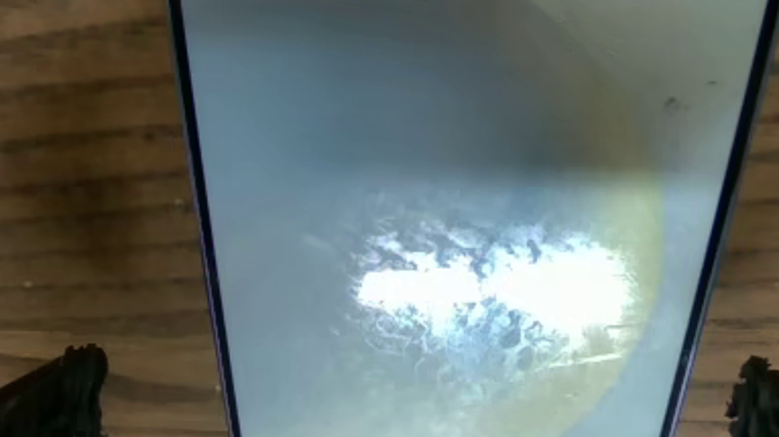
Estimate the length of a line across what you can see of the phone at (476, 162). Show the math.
Real size ≈ 7.5 cm
Endpoints: (190, 162), (739, 162)
Apparent size = 739 − 190 = 549 px
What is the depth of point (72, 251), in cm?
10.8
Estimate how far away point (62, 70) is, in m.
0.094
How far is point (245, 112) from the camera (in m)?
0.087
